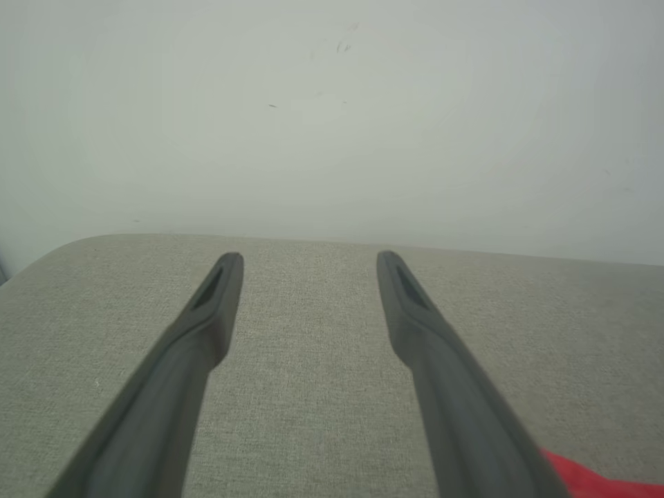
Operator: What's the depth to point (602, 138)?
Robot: Approx. 0.570 metres
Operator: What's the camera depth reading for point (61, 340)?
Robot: Approx. 0.296 metres
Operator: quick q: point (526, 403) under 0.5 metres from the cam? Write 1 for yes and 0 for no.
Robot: 1
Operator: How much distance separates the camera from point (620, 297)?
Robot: Approx. 0.405 metres
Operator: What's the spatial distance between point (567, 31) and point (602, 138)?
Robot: Approx. 0.191 metres
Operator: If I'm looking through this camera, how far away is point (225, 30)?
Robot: Approx. 0.497 metres
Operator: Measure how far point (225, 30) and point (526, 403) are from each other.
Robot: Approx. 0.601 metres
